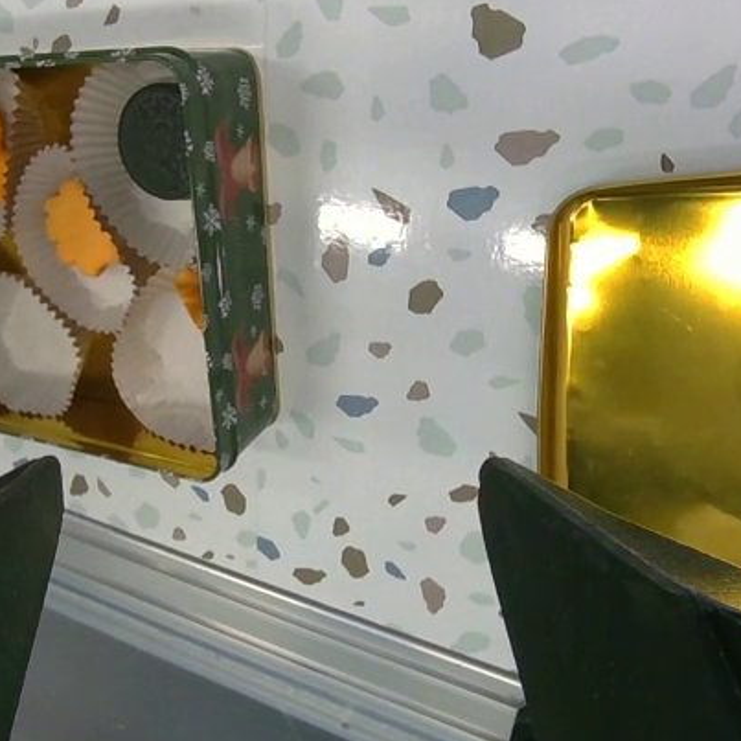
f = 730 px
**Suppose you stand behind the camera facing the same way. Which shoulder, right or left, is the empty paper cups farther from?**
right

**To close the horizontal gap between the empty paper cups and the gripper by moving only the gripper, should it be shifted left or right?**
left

